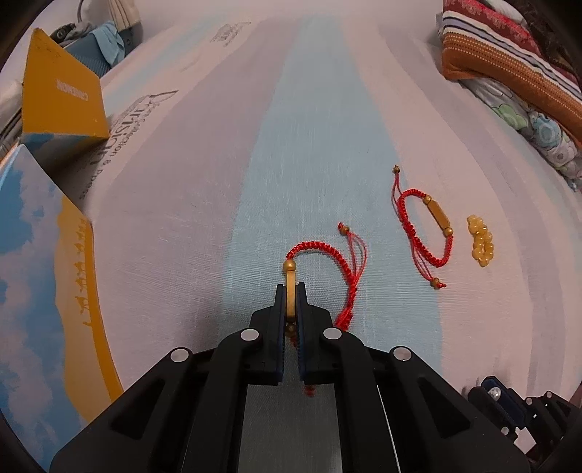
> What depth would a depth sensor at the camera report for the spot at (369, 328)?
About 12.4 cm
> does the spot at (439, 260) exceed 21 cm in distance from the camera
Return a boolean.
False
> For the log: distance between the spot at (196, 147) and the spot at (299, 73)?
About 25.3 cm
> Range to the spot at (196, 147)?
About 20.4 cm
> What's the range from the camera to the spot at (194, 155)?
About 19.8 cm
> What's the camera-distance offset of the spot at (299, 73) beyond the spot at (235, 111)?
About 7.3 cm
